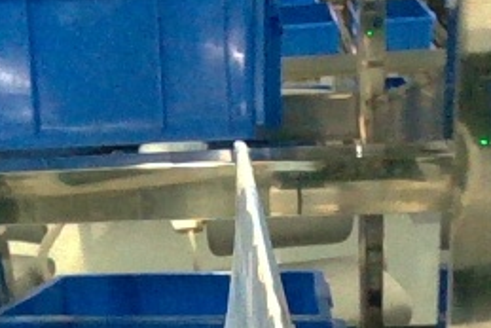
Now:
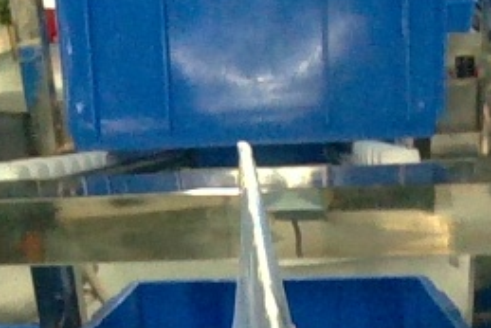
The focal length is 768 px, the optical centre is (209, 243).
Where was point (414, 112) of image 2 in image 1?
[235, 118]
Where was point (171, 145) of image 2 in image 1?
[39, 145]
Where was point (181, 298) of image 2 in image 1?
[102, 288]
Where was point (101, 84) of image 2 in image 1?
out of view
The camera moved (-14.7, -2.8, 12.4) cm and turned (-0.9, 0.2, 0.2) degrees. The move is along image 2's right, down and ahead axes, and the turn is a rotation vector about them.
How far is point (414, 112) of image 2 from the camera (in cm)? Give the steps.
Same point in image 1: (235, 118)
Lens distortion: small
Without the rotation = (235, 118) rotated by (0.9, -0.2, -0.2) degrees = (232, 106)
Disparity in x = 232 − 414 = -182 px
Pixels from centre = 232 − 209 = 23 px
Depth = (focal length × move right − pixels from centre × move ahead) / disparity = (768 × (-14.7) − 23 × 12.4) / (-182) = (-11289.6 − 285.2) / (-182) = -11574.8 / (-182) = 63.6 cm
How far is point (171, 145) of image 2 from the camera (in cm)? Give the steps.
Same point in image 1: (39, 145)
Lens distortion: small
Without the rotation = (39, 145) rotated by (0.9, -0.2, -0.2) degrees = (35, 133)
Disparity in x = 35 − 171 = -136 px
Pixels from centre = 35 − 209 = -174 px
Depth = (focal length × move right − pixels from centre × move ahead) / disparity = (768 × (-14.7) − (-174) × 12.4) / (-136) = (-11289.6 − (-2157.6)) / (-136) = -9132 / (-136) = 67.1 cm
